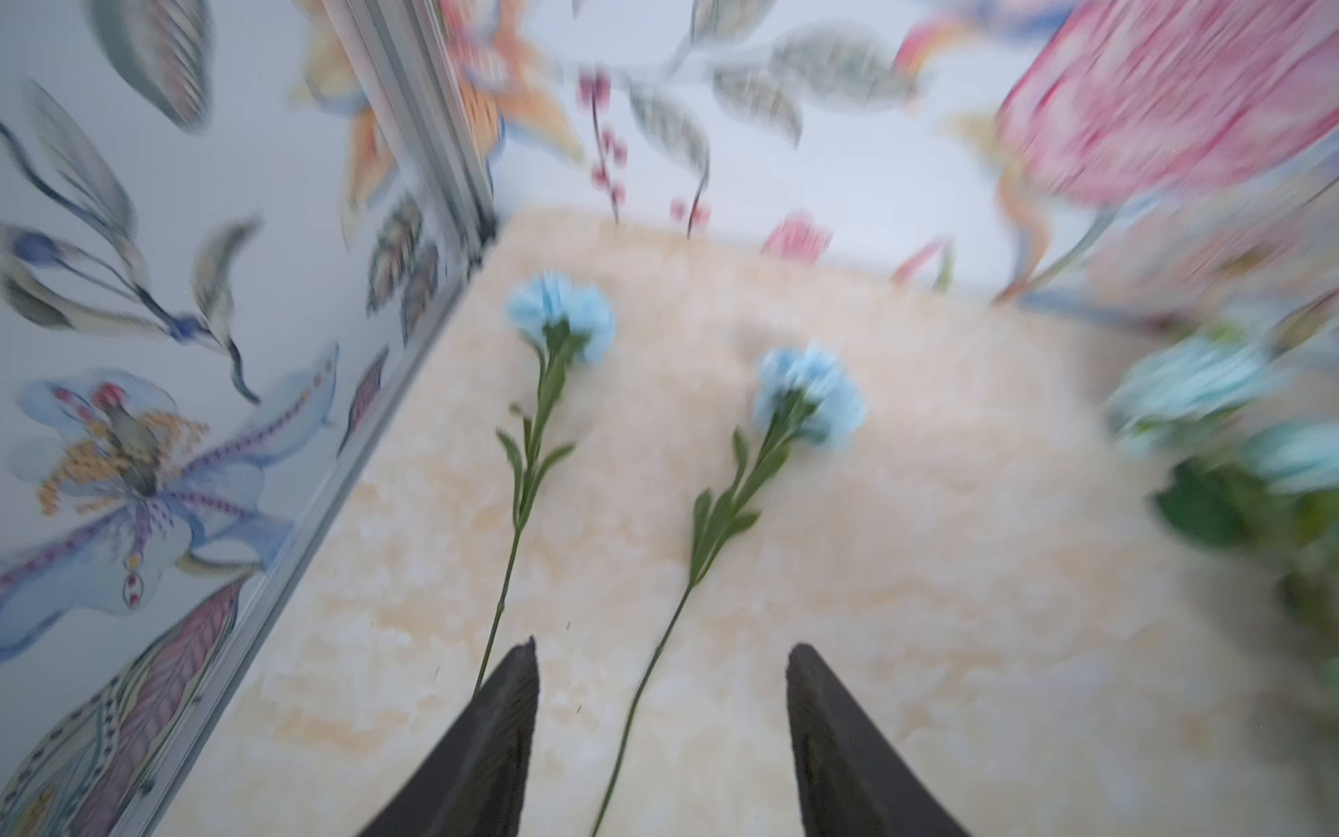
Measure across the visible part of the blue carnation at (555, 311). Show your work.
True size: about 6.5 cm
Edges: (513, 293), (614, 336)
Size in pixels = sqrt((614 - 513)^2 + (336 - 293)^2) = 110 px
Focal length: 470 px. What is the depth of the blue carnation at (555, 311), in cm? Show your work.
Depth = focal length * true size / size in pixels = 470 * 6.5 / 110 = 27.8 cm
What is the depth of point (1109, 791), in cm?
21.9
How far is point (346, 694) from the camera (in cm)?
23.1
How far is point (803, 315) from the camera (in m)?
0.348
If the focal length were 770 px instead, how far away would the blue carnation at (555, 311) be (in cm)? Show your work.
Depth = focal length * true size / size in pixels = 770 * 6.5 / 110 = 45.5 cm
